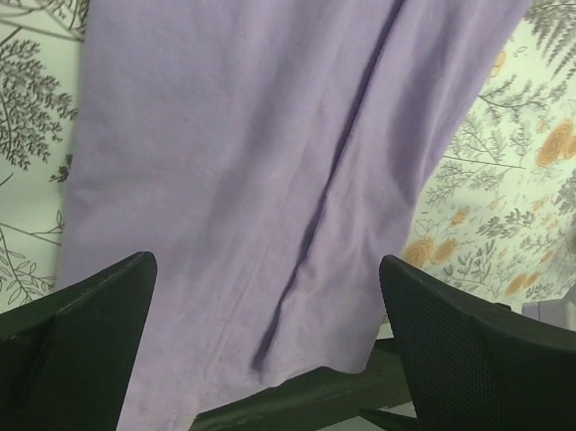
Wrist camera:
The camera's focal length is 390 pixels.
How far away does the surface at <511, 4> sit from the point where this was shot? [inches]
9.4 inches or so.
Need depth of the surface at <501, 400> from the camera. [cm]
7.3 centimeters or so.
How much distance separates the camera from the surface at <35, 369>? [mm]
About 72 millimeters from the camera.
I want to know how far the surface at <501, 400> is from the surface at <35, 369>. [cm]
They're about 8.8 centimeters apart.
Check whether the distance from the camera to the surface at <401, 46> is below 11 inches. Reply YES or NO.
YES
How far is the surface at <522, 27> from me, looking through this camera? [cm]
About 25.9 centimeters.
